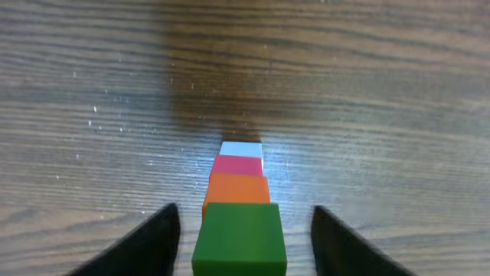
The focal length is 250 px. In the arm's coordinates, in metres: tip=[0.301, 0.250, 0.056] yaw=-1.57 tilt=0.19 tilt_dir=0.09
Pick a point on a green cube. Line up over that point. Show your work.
Green cube: pixel (239, 233)
Where the gripper would land: (247, 153)
Error right in the picture: about -0.001 m
Error up in the picture: about 0.009 m (measured in the arm's xy plane; from this camera angle, the point appears below the landing spot)
Picture right, in the arm's axes = (cos(yaw), sin(yaw)) = (cos(-1.57), sin(-1.57)) = (0.001, -1.000)
Picture up, in the arm's axes = (-sin(yaw), cos(yaw)) = (1.000, 0.001)
Move = error right * picture right + error up * picture up = -0.001 * (0.001, -1.000) + 0.009 * (1.000, 0.001) = (0.009, 0.001) m
Goal = tip + move = (0.301, 0.250) + (0.009, 0.001) = (0.310, 0.251) m
Distance to move = sqrt(0.009^2 + 0.001^2) = 0.009 m
Lined up before moving (within 0.02 m)? 0.009 < 0.02, so yes
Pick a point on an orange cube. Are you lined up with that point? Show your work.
Orange cube: pixel (239, 188)
Where the gripper would land: (247, 153)
Error right in the picture: about -0.002 m
Error up in the picture: about 0.008 m (measured in the arm's xy plane; from this camera angle, the point appears below the landing spot)
Picture right, in the arm's axes = (cos(yaw), sin(yaw)) = (cos(-1.57), sin(-1.57)) = (0.001, -1.000)
Picture up, in the arm's axes = (-sin(yaw), cos(yaw)) = (1.000, 0.001)
Move = error right * picture right + error up * picture up = -0.002 * (0.001, -1.000) + 0.008 * (1.000, 0.001) = (0.008, 0.002) m
Goal = tip + move = (0.301, 0.250) + (0.008, 0.002) = (0.309, 0.252) m
Distance to move = sqrt(0.008^2 + 0.002^2) = 0.008 m
Lined up (within 0.02 m)? 0.008 < 0.02, so yes
